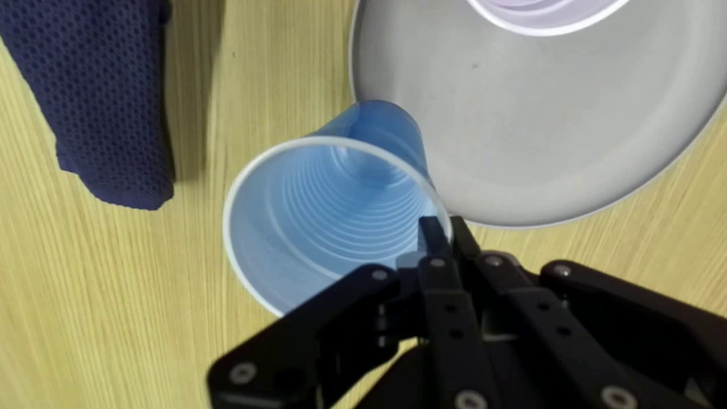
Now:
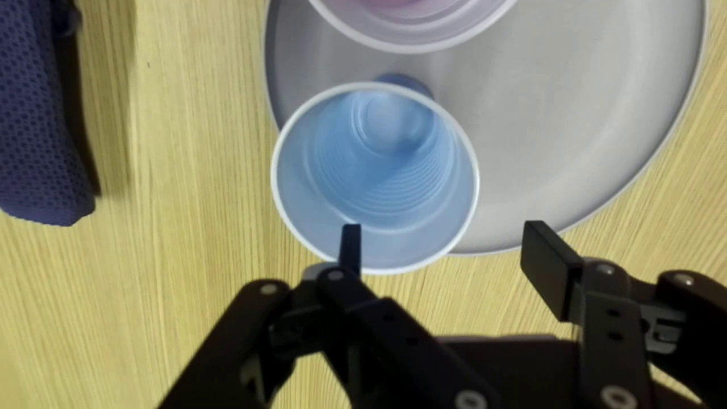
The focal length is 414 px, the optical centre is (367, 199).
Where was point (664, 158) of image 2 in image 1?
[707, 135]
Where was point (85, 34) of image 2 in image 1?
[173, 26]
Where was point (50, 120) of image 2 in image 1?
[150, 108]
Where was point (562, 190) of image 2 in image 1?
[615, 166]
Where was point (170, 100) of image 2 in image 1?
[251, 89]
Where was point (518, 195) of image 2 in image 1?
[574, 172]
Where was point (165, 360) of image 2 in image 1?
[224, 341]
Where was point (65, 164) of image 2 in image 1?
[158, 150]
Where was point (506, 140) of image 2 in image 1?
[567, 120]
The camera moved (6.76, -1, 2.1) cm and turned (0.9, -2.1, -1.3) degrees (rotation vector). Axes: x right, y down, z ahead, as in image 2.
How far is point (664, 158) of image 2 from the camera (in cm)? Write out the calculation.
Same point in image 1: (707, 135)
Lens distortion: small
With the camera's turn undone = (707, 135) rotated by (-0.9, 2.1, 1.3) degrees = (734, 148)
Parallax in x = 734 - 664 = 70 px
Pixels from centre = 734 - 367 = 367 px
Depth = (focal length * move right - pixels from centre * move ahead) / parallax = (414 * 6.76 - 367 * 2.1) / 70 = (2798.64 - 770.7) / 70 = 2027.94 / 70 = 29.0 cm
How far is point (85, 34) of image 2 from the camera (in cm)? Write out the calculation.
Same point in image 1: (173, 26)
Lens distortion: small
With the camera's turn undone = (173, 26) rotated by (-0.9, 2.1, 1.3) degrees = (196, 32)
Parallax in x = 196 - 85 = 111 px
Pixels from centre = 196 - 367 = -171 px
Depth = (focal length * move right - pixels from centre * move ahead) / parallax = (414 * 6.76 - (-171) * 2.1) / 111 = (2798.64 - (-359.1)) / 111 = 3157.74 / 111 = 28.4 cm
